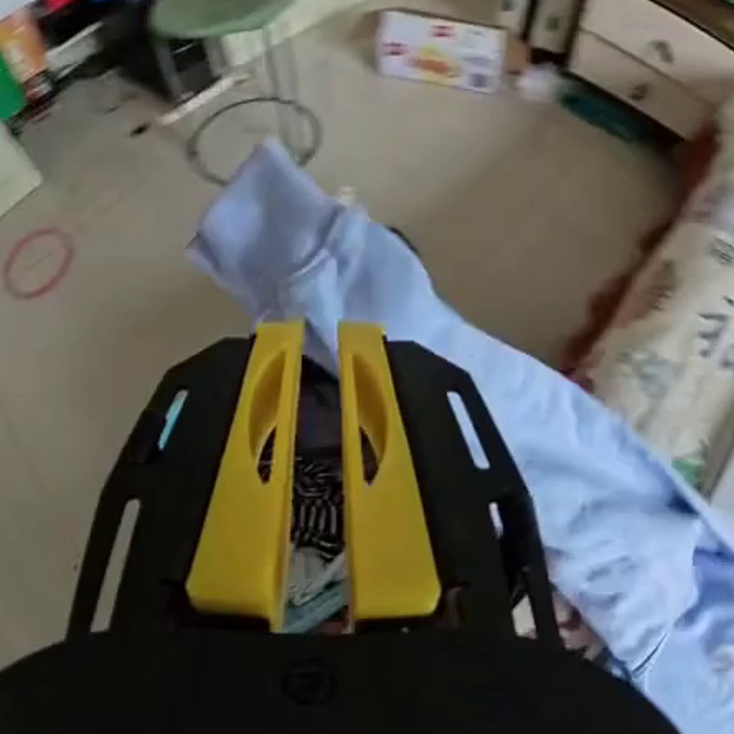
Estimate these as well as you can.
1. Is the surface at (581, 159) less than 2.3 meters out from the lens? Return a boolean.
true
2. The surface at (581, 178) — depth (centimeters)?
136.0 centimeters
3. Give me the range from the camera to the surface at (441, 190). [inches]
52.8 inches
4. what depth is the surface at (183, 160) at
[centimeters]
140.8 centimeters
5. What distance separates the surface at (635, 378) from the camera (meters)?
0.593 meters
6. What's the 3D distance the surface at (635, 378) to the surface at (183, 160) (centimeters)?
148.5 centimeters
